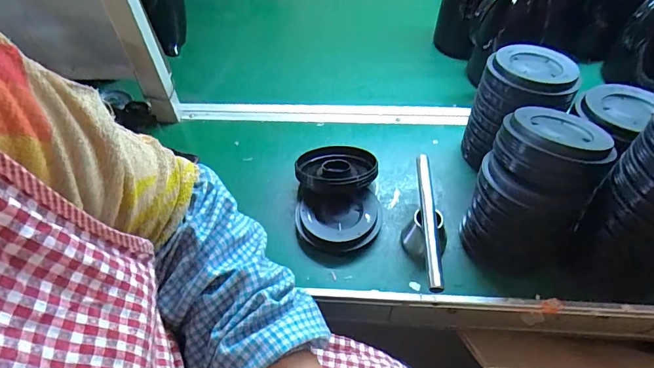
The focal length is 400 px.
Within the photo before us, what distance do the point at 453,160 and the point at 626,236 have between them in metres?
0.276

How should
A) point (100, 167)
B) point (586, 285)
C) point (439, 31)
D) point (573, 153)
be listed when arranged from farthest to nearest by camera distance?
point (439, 31) > point (586, 285) > point (573, 153) > point (100, 167)

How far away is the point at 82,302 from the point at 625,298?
1.907ft

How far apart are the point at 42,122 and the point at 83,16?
0.478m

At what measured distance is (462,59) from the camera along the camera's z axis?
0.866m

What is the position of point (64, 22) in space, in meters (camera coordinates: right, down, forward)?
(-0.404, -0.248, 0.617)

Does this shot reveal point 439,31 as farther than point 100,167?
Yes

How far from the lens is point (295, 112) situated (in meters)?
0.746

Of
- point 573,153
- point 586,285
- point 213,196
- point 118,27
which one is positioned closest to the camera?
point 213,196

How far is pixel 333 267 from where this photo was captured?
543 mm

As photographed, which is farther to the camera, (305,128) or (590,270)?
(305,128)

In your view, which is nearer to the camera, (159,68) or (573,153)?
(573,153)

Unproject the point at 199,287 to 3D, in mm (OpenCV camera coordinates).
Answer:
(-97, 78, 304)

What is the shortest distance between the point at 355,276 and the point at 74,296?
0.369 metres

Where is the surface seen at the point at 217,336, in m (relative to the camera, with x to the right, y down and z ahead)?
(-0.080, 0.112, 0.294)

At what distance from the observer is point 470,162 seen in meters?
0.664

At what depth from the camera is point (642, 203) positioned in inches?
17.02

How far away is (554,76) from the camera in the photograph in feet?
1.782

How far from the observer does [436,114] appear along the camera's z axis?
736 mm

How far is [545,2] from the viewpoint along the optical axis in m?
0.690

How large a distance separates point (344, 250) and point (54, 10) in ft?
1.846

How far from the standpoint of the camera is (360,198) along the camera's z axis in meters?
0.576

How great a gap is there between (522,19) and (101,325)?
78.7cm
